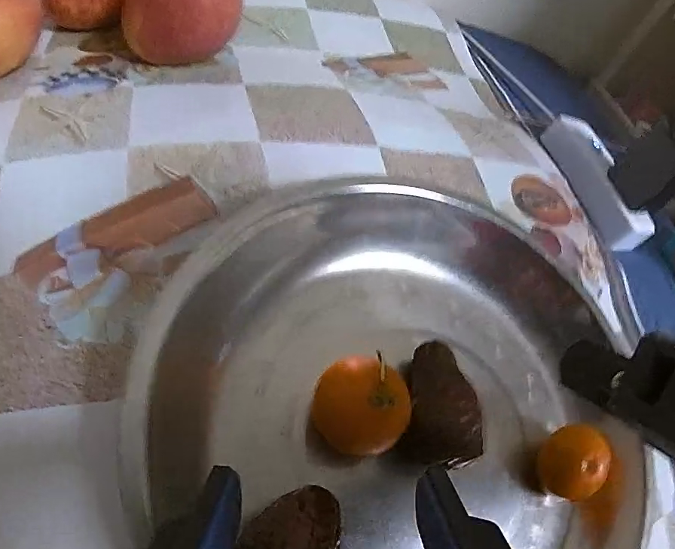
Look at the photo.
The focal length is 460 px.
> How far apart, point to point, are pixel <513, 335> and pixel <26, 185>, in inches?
Roughly 9.9 in in a straight line.
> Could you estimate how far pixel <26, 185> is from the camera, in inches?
That's 7.1 in.
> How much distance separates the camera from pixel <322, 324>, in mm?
It's about 194 mm away.
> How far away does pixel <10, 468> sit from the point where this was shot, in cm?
Looks like 12.5 cm.
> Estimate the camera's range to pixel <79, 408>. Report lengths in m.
The depth is 0.146 m.
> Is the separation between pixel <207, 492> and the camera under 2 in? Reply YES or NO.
NO
